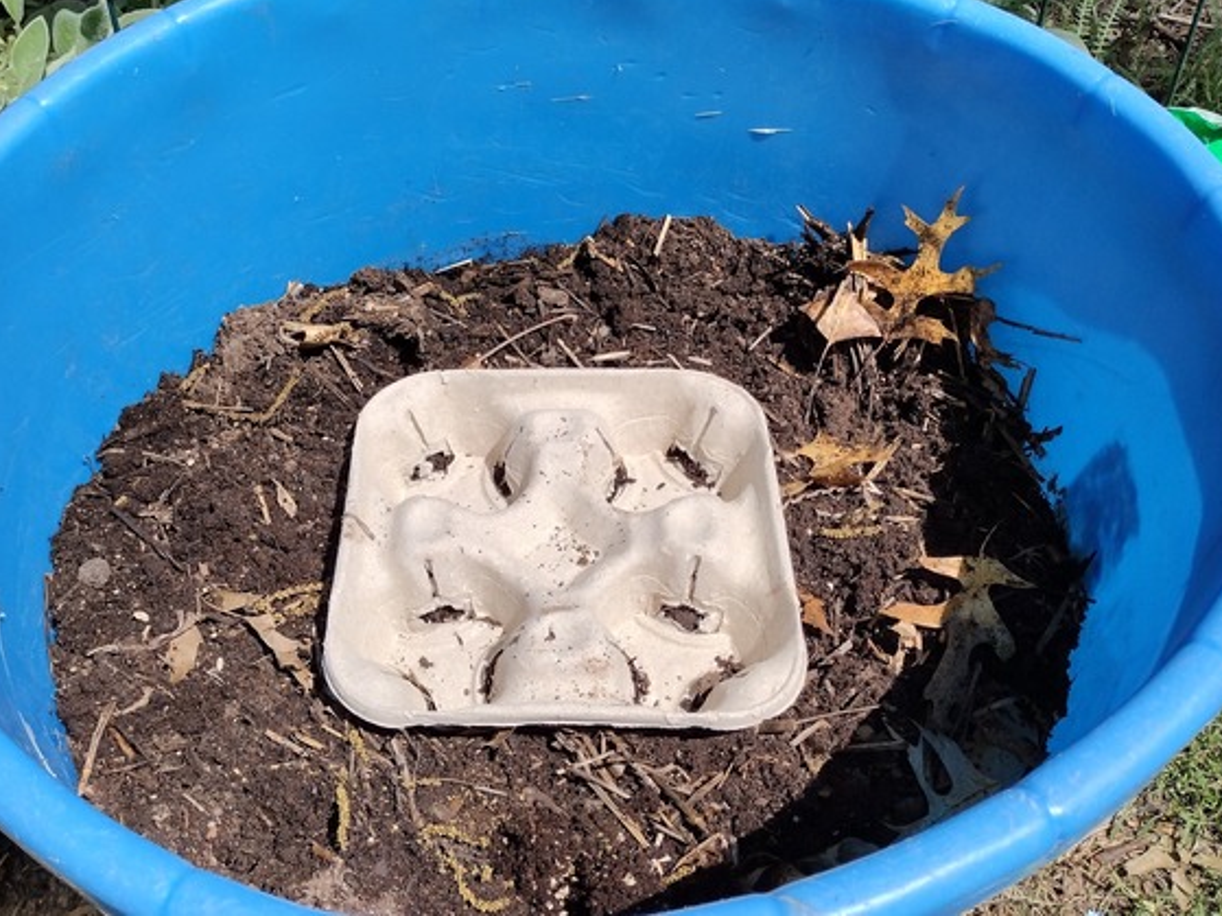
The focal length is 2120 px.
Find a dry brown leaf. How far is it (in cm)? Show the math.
Location: (921, 267)
Opposite edges: (888, 309), (969, 219)
Size in the image = sqrt((969 - 888)**2 + (309 - 219)**2) = 121 px
Physical size ~ 6.5 cm
Distance = focal length * physical size / size in the image = 2120 * 6.5 / 121 = 113.9 cm
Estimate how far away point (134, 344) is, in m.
1.141
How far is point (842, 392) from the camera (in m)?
1.172
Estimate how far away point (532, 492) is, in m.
1.127
